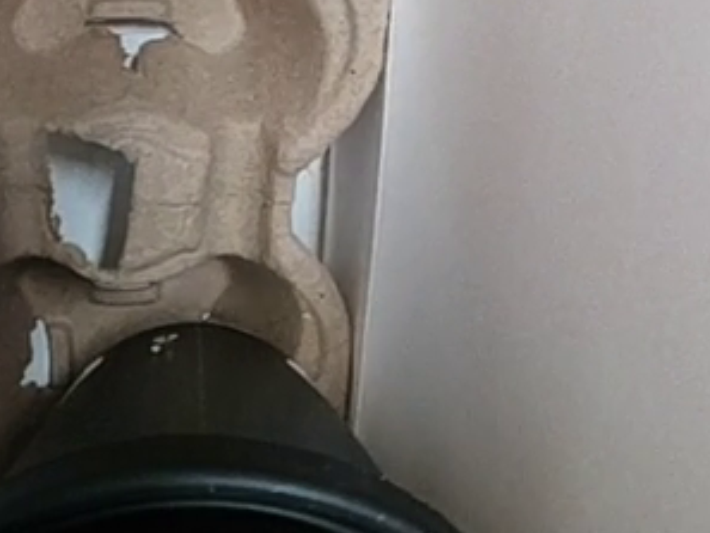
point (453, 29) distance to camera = 6 in.
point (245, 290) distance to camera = 7 in.
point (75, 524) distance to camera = 3 in.
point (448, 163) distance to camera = 6 in.
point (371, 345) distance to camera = 7 in.
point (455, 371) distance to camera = 7 in.
